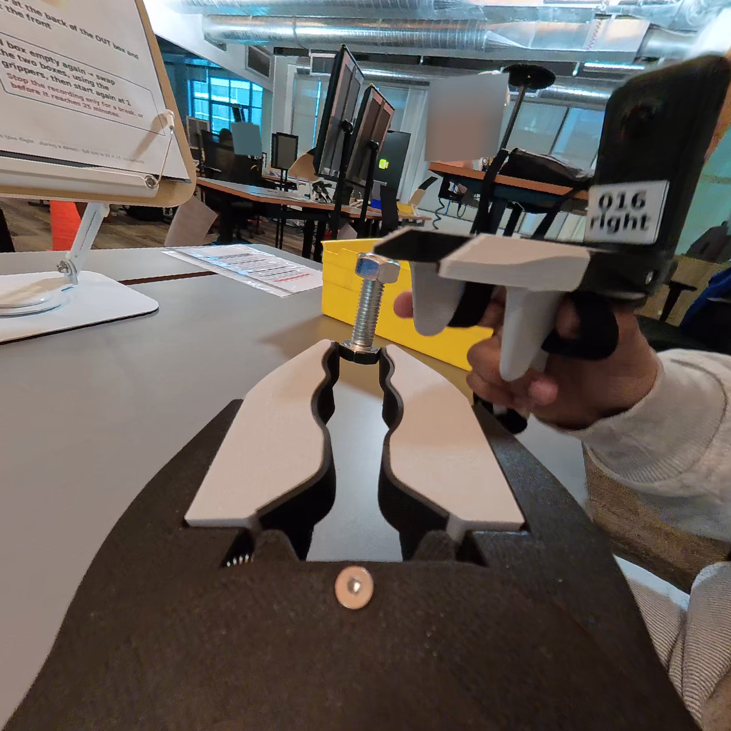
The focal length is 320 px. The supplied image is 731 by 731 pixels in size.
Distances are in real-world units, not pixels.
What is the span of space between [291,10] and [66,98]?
6.031 m

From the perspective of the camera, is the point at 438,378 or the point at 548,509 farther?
the point at 438,378

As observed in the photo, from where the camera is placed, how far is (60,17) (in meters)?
0.261

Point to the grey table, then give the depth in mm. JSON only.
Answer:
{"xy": [123, 401], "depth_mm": 242}

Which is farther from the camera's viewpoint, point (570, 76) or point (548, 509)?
point (570, 76)

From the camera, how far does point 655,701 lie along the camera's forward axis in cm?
4.2

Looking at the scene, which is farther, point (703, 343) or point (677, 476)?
point (703, 343)

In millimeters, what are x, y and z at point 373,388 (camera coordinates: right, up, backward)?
(7, -25, -336)

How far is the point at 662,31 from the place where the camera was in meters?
3.277

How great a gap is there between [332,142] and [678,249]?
4.895 metres

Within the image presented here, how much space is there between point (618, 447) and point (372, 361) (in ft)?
0.656

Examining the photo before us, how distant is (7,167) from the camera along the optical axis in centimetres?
22.4

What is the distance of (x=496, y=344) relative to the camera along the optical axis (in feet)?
0.635

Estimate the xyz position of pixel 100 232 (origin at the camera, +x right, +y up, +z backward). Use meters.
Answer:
(-2.765, 1.381, -3.295)

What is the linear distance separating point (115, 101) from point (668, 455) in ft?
1.744

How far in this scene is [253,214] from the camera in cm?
236.0

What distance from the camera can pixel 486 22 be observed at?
12.260ft

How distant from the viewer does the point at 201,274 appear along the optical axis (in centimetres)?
53.6

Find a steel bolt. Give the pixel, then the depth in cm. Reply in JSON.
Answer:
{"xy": [363, 315], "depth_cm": 12.9}

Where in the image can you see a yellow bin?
[432, 344]

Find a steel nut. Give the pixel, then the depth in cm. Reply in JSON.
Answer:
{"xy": [377, 269], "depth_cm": 12.0}
